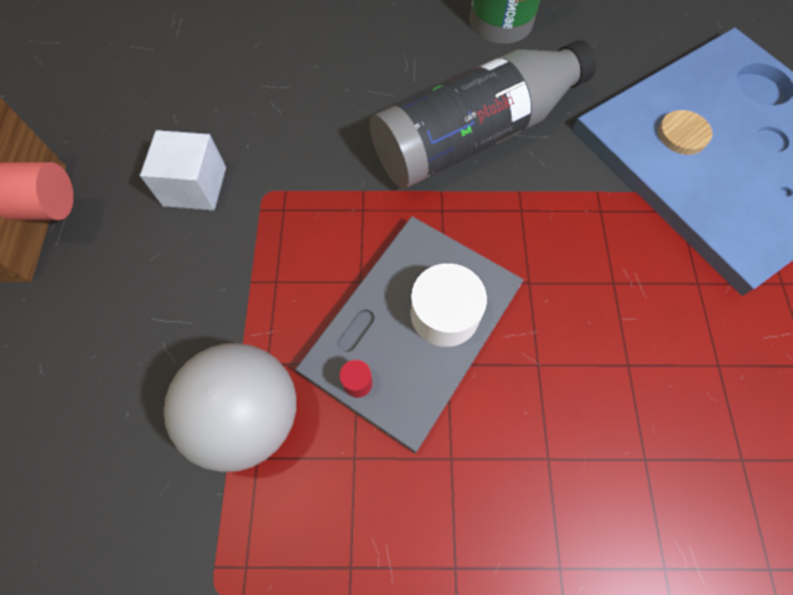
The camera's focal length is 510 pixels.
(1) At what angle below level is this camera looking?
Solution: 67°
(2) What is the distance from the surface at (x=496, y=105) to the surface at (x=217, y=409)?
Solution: 25.3 centimetres
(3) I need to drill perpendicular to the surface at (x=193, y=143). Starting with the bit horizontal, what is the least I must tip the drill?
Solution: 90°
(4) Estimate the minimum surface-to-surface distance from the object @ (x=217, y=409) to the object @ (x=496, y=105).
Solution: 14.5 centimetres
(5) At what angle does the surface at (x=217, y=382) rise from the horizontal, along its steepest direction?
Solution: 9°
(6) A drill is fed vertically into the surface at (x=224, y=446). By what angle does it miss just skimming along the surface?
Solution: 41°
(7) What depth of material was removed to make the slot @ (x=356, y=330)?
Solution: 0.4 centimetres
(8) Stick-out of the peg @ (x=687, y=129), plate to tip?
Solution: 0.6 centimetres
